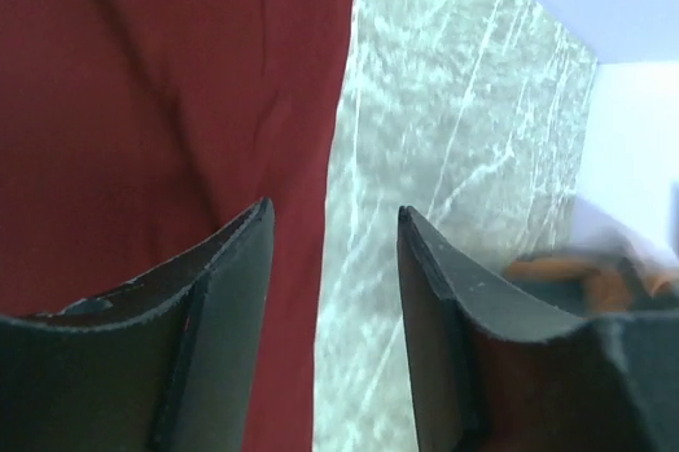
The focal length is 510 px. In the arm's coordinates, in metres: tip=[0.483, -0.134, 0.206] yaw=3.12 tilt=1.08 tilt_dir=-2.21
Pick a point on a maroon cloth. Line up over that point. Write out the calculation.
Maroon cloth: at (147, 18)
Where the gripper would land: (95, 166)
Gap right in the picture: about 0.027 m
Gap up in the picture: about 0.082 m
Picture right, in the arm's axes = (cos(yaw), sin(yaw)) = (cos(3.12), sin(3.12)) = (-1.000, 0.022)
Picture up, in the arm's axes = (-sin(yaw), cos(yaw)) = (-0.022, -1.000)
Move = gap right * picture right + gap up * picture up = 0.027 * (-1.000, 0.022) + 0.082 * (-0.022, -1.000) = (-0.029, -0.081) m
Goal = tip + move = (0.483, -0.134) + (-0.029, -0.081) = (0.454, -0.215) m
Distance to move = sqrt((-0.029)^2 + (-0.081)^2) = 0.086 m
Lined up before moving (within 0.02 m)? 0.086 >= 0.02, so no
